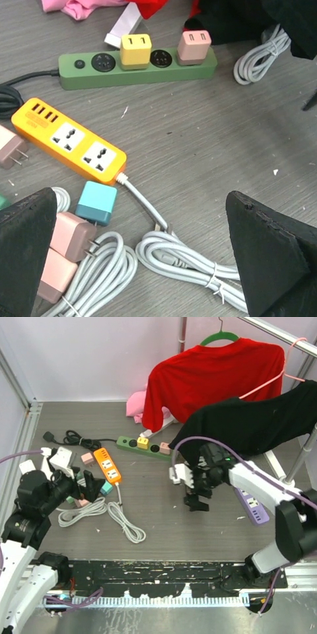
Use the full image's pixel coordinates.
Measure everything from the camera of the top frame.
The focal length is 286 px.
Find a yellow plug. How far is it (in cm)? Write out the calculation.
Position in the image: (136, 50)
Edges: (135, 34), (135, 69)
Apparent size = 69 - 34 = 35 px
Physical size ≈ 4.9 cm
Distance = focal length * physical size / apparent size = 286 * 4.9 / 35 = 40.0 cm
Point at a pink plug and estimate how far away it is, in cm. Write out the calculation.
Position in the image: (194, 45)
Edges: (194, 30), (194, 64)
Apparent size = 64 - 30 = 34 px
Physical size ≈ 4.9 cm
Distance = focal length * physical size / apparent size = 286 * 4.9 / 34 = 41.2 cm
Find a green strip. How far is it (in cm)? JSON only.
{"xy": [137, 76], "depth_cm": 43.6}
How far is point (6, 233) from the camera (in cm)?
9.5
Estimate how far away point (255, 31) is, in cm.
51.2
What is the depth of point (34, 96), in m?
0.421
